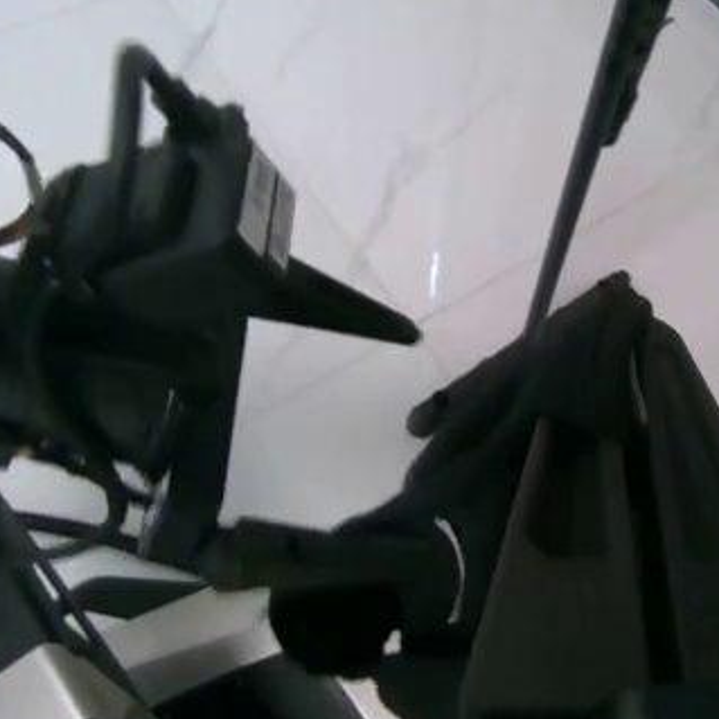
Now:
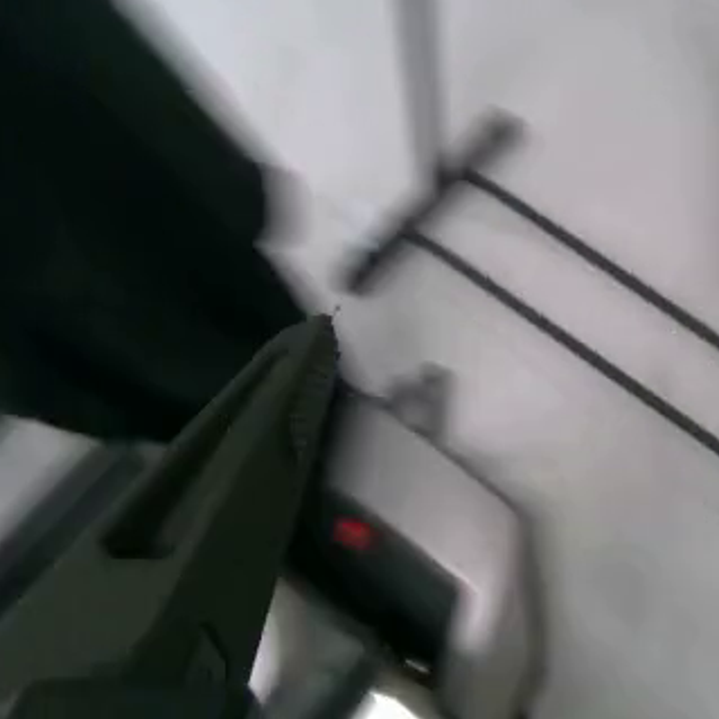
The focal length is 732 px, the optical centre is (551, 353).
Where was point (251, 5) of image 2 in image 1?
[394, 98]
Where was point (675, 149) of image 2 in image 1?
out of view
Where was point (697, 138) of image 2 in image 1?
out of view
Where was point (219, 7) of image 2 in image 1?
[362, 93]
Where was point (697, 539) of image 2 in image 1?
out of view
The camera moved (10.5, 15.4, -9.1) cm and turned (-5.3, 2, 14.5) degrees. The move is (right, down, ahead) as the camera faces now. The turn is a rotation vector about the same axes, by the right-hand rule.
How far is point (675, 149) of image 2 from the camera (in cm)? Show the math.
In image 1: out of view, so can't triangulate
Depth ≈ 126.5 cm
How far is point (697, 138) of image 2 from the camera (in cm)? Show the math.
In image 1: out of view, so can't triangulate
Depth ≈ 128.0 cm
